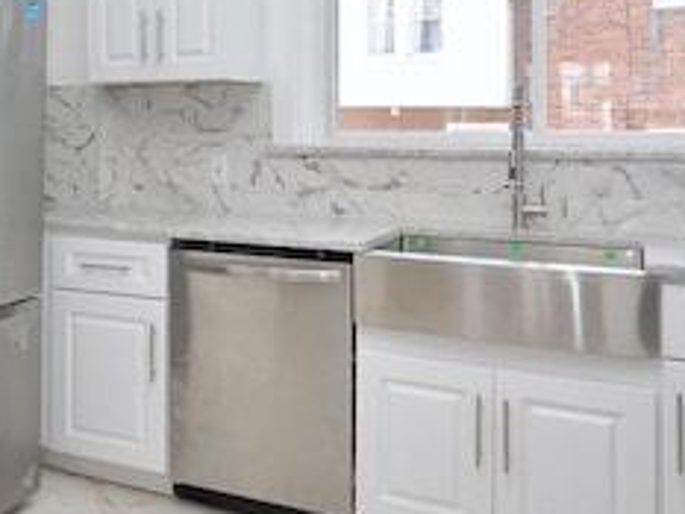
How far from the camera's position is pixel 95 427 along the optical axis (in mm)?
2751

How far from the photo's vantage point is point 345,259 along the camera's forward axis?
2.43 metres

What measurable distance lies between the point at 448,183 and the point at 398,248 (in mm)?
294

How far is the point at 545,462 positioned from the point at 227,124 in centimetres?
157

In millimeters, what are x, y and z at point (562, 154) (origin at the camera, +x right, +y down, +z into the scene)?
(673, -341, 2701)

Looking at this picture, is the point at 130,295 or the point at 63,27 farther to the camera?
the point at 63,27

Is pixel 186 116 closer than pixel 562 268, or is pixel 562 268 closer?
pixel 562 268

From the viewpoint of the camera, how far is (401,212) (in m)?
2.91

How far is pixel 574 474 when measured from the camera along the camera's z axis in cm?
229

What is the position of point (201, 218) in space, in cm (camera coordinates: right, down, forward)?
(-51, -14, 289)

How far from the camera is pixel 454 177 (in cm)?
283

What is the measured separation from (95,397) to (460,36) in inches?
69.7

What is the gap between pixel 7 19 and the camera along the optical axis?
2.17 metres

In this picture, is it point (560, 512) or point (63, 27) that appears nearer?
point (560, 512)

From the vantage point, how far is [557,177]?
8.98ft

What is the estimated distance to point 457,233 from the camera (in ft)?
9.07

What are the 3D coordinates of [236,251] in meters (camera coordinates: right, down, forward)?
(-0.33, -0.03, 2.52)

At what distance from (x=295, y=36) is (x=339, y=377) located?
49.8 inches

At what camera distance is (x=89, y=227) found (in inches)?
104

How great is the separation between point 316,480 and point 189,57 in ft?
4.64

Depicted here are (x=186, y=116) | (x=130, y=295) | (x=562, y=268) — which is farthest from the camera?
(x=186, y=116)

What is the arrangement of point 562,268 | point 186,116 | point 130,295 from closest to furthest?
point 562,268, point 130,295, point 186,116

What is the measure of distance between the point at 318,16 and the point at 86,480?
6.05ft
